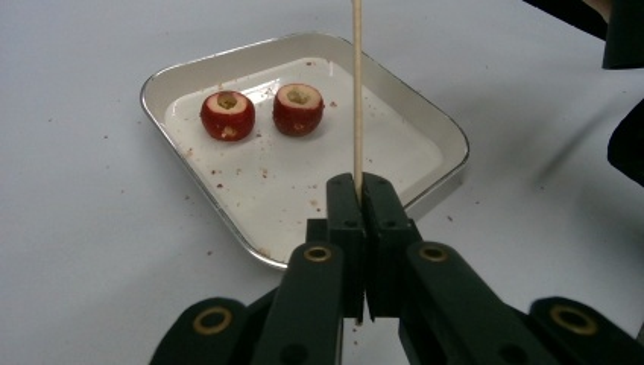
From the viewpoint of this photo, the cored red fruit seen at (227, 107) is 18.5 centimetres away.
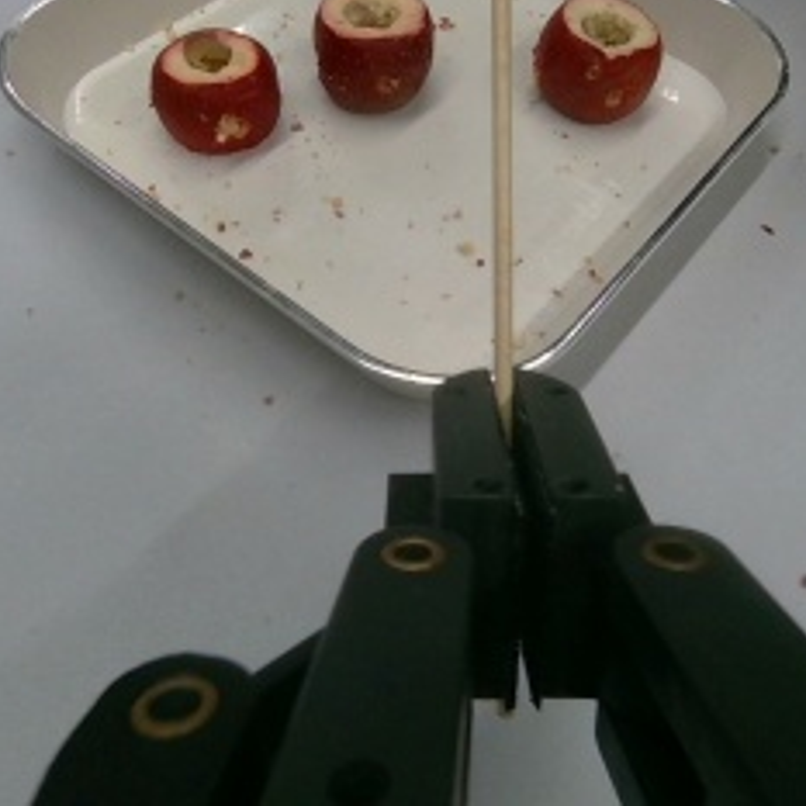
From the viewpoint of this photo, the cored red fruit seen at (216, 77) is 16.5 centimetres away.
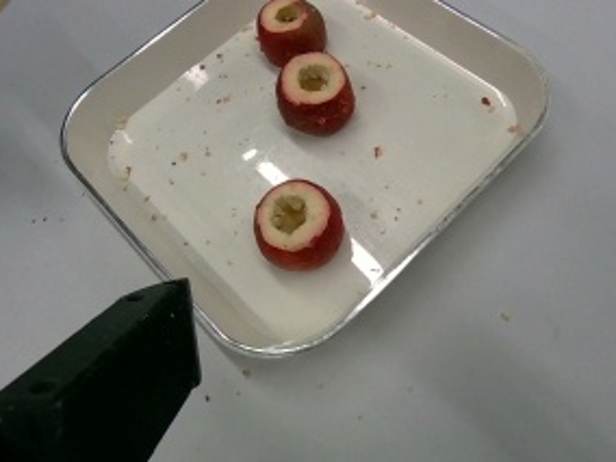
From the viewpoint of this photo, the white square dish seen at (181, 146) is 19.6 centimetres away.
